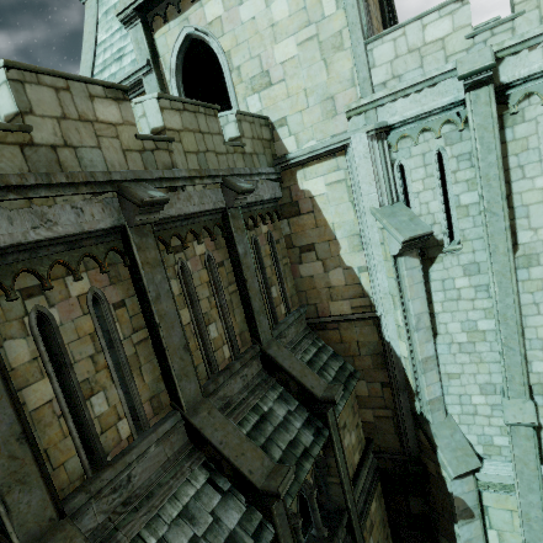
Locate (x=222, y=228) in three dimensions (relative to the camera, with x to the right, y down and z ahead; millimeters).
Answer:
(-1175, -958, 9204)

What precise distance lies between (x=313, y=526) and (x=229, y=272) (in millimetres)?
6437

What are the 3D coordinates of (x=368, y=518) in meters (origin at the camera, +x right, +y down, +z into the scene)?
(2.78, 7.15, 11.02)

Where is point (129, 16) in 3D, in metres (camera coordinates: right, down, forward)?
(-4.36, -7.64, 12.44)

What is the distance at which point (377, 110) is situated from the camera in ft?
35.4

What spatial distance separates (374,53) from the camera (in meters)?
10.6

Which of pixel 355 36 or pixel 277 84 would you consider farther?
pixel 277 84

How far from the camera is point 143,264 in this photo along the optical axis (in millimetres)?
6467

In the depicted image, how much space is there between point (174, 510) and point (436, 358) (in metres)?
8.33

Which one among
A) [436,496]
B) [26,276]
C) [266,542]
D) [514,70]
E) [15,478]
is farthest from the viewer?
[436,496]

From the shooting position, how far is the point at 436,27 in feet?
32.9

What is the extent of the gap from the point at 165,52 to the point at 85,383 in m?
11.3

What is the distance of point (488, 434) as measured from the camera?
1115 centimetres

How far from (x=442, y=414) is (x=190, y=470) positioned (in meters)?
7.89

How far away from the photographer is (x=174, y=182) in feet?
24.5

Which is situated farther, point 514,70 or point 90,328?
point 514,70

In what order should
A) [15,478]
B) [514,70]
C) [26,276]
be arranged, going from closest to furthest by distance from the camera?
[15,478]
[26,276]
[514,70]

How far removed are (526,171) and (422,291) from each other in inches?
134

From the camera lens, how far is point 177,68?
12.9m

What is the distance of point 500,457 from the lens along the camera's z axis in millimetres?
11092

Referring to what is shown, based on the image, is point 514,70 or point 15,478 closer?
point 15,478

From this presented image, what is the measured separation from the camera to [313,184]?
38.9 ft

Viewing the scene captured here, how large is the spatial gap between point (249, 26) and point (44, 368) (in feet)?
35.3
